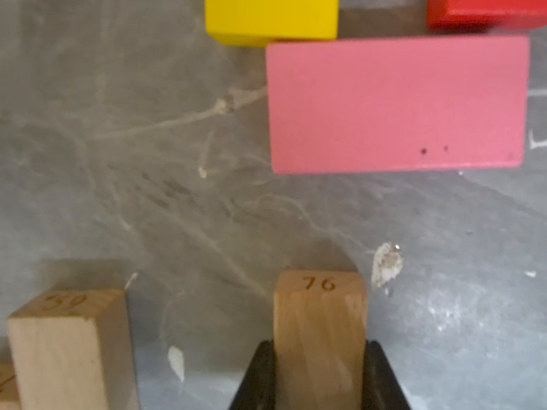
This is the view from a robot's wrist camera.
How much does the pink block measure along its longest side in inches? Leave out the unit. 2.3
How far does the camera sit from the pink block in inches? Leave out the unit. 3.0
